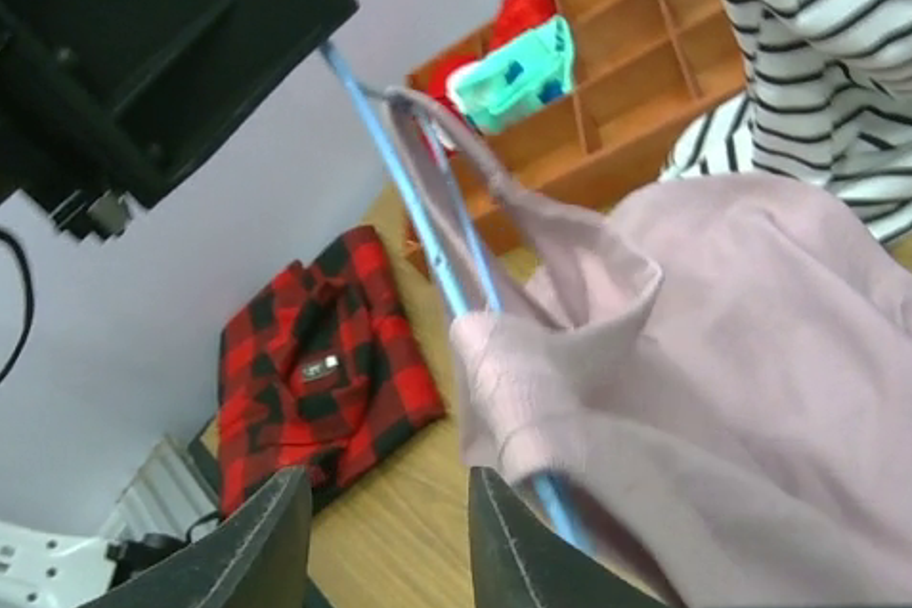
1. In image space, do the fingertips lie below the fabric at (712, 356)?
yes
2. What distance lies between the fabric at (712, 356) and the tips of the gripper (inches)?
roughly 15.0 inches
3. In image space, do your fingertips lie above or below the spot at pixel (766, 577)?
above
